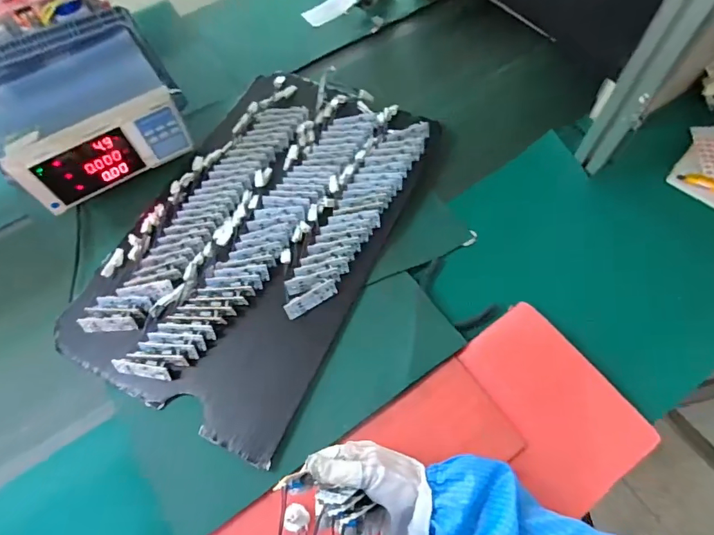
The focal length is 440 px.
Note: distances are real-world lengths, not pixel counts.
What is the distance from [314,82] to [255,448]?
21.77 inches

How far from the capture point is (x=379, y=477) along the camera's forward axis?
1.272ft

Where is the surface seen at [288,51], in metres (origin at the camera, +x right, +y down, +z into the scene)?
(-0.124, -0.389, 0.791)

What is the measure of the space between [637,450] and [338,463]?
0.31 metres

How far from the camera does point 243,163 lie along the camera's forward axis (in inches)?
24.69

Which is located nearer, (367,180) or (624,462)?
(624,462)

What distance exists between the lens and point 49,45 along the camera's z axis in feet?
2.02

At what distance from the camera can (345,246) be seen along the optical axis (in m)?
0.56

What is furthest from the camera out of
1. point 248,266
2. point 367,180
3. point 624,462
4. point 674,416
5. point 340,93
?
point 674,416

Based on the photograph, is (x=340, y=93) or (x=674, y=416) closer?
(x=340, y=93)

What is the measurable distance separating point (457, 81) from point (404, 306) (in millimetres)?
504

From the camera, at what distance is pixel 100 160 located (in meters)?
0.58

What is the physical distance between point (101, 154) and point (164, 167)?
0.09 metres

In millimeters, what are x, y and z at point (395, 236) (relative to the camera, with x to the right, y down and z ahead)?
(51, -42, 590)

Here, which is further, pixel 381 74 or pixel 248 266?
pixel 381 74

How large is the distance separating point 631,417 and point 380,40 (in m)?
0.72

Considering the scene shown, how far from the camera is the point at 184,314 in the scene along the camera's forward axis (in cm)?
52.2

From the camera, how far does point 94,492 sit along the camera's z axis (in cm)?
48.9

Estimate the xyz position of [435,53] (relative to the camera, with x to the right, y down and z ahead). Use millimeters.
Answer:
(147, -404, 828)

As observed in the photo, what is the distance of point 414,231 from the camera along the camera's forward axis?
600mm

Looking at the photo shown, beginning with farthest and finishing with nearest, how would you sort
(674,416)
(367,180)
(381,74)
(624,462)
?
(674,416)
(381,74)
(367,180)
(624,462)

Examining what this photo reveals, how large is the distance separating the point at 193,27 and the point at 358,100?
1.085 ft

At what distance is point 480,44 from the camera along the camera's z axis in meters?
0.82
